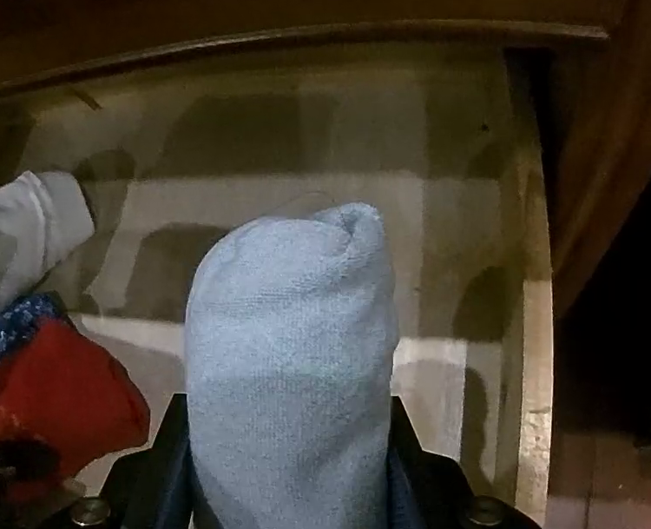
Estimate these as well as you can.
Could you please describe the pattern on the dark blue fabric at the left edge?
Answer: Small, pale speckles
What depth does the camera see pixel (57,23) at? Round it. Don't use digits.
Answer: thirteen centimetres
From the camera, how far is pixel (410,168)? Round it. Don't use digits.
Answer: twenty-seven centimetres
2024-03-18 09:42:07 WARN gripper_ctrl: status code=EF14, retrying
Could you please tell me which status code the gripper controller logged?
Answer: The logged status code is EF14.
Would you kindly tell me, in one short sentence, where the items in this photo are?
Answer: They are in an open wooden drawer.
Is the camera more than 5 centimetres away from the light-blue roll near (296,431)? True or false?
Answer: true
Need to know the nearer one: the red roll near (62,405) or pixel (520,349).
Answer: pixel (520,349)
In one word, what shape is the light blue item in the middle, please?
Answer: Cylindrical
